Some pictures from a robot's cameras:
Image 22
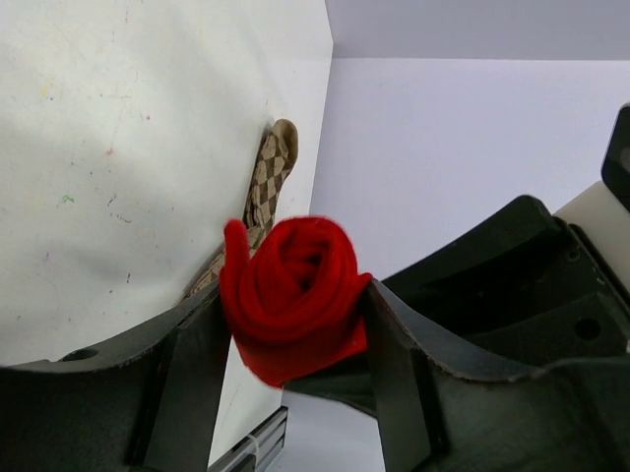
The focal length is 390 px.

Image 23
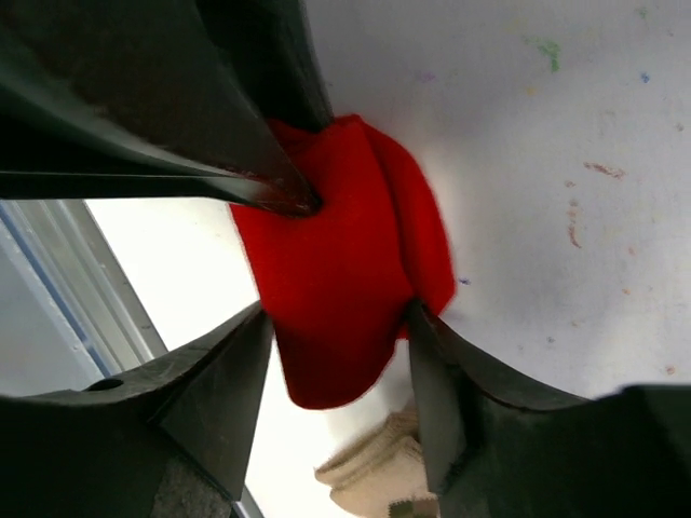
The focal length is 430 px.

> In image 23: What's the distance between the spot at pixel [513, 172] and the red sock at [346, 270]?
The distance is about 0.053 metres.
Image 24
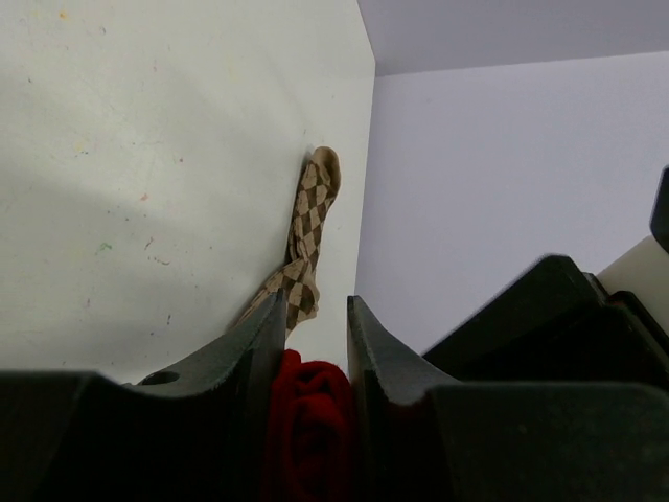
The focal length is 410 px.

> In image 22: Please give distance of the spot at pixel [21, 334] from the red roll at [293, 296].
Approximately 0.139 metres.
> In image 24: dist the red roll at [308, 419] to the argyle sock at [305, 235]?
Around 0.362 metres, point to point.
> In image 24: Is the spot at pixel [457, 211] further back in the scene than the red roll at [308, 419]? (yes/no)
Yes.
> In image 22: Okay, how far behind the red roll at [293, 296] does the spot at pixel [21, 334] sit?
It's 0.050 metres deeper.
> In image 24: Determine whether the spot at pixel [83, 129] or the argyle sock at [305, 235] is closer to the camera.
Closer: the spot at pixel [83, 129]
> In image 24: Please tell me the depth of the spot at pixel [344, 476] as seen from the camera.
0.090 metres or so.
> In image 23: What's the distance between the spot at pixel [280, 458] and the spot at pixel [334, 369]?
~0.146 metres
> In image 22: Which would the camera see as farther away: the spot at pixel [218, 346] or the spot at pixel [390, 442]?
The spot at pixel [218, 346] is deeper.
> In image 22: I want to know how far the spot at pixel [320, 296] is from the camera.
The depth is 0.123 metres.
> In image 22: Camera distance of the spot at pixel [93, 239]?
Roughly 0.211 metres.
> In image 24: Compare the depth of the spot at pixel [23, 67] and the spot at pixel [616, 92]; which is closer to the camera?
The spot at pixel [23, 67] is the nearer one.
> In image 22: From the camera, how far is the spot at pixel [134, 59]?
0.227 metres.
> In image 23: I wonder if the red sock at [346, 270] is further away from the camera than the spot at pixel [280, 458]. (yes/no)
No.
